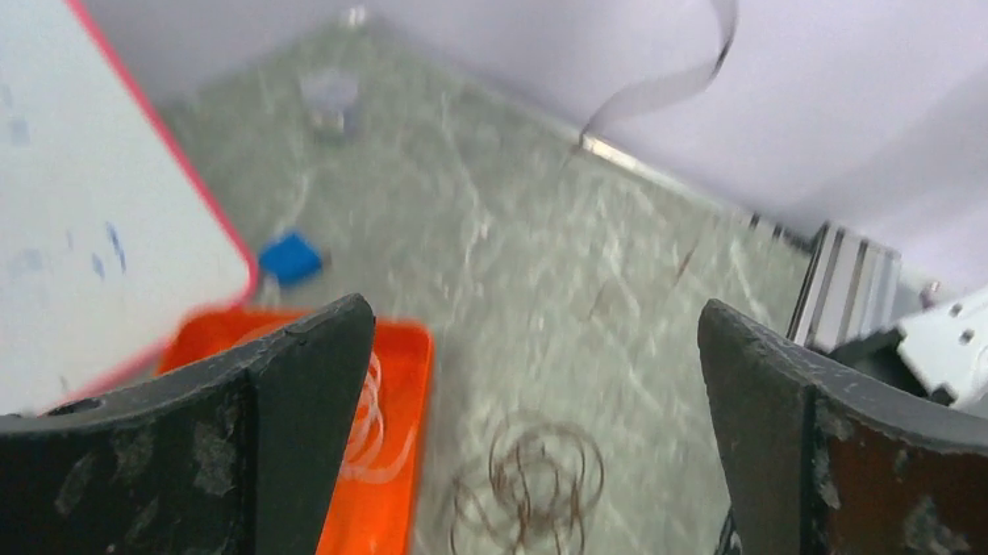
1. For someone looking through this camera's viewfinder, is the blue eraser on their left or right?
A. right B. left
B
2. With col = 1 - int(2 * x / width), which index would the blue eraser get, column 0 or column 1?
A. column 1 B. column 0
A
